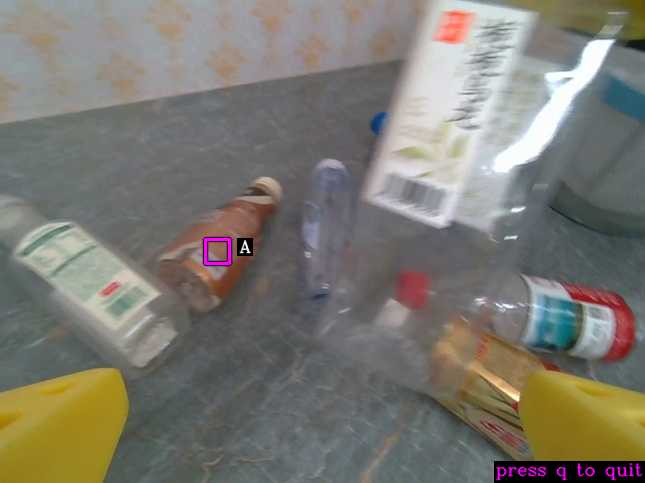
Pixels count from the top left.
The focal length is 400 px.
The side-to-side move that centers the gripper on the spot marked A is 0.083 m left.
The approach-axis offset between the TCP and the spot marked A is 0.205 m.
